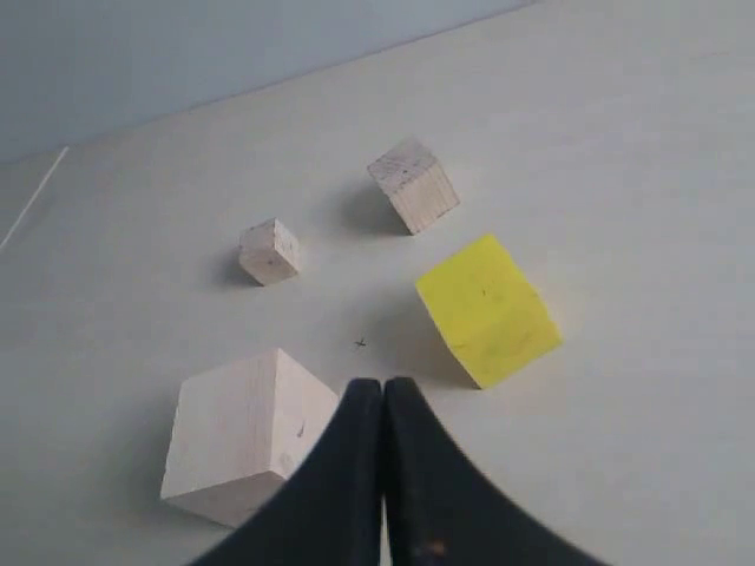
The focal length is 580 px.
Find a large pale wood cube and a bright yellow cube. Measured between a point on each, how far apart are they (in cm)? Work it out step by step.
Large pale wood cube: at (253, 415), depth ≈ 35.0 cm
Bright yellow cube: at (486, 309), depth ≈ 34.4 cm
Offset across the image ≈ 15.3 cm
Depth offset = 35.0 - 34.4 = 0.6 cm
Total distance = sqrt(offset across the image^2 + depth offset^2) = sqrt(15.3^2 + 0.6^2) = 15.3 cm
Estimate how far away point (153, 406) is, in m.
0.524
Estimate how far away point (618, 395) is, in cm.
34.1
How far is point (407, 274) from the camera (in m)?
0.471
